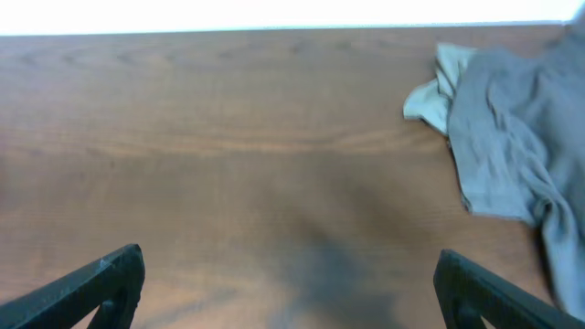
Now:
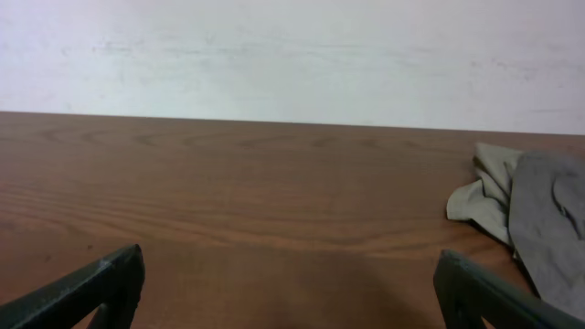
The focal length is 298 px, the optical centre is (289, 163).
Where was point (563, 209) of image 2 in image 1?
[490, 104]
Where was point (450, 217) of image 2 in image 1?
[405, 116]
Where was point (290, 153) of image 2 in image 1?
[268, 63]
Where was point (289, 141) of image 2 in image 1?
[267, 48]
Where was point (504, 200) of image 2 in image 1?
[451, 96]
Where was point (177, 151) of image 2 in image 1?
[161, 68]
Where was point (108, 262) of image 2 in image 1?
on the gripper
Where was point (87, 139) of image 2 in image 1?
[68, 62]
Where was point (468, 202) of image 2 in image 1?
[424, 99]
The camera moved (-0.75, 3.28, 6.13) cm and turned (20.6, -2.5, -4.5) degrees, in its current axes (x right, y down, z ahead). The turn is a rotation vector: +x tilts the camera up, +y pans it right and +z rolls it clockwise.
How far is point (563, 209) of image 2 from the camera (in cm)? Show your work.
Same point in image 1: (490, 104)
Lens distortion: small
Corrected for the turn = (490, 104) rotated by (-20.6, 2.5, 4.5) degrees = (510, 229)
Disparity in x = 510 - 563 = -53 px
Pixels from centre = 510 - 289 = 221 px
Depth = (focal length × move right - pixels from centre × move ahead) / disparity = (298 × (-0.75) - 221 × 6.13) / (-53) = (-223.5 - 1354.73) / (-53) = -1578.23 / (-53) = 29.8 cm
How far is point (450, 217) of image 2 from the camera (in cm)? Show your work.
Same point in image 1: (405, 116)
Lens distortion: small
Corrected for the turn = (405, 116) rotated by (-20.6, 2.5, 4.5) degrees = (421, 235)
Disparity in x = 421 - 450 = -29 px
Pixels from centre = 421 - 289 = 132 px
Depth = (focal length × move right - pixels from centre × move ahead) / disparity = (298 × (-0.75) - 132 × 6.13) / (-29) = (-223.5 - 809.16) / (-29) = -1032.66 / (-29) = 35.6 cm
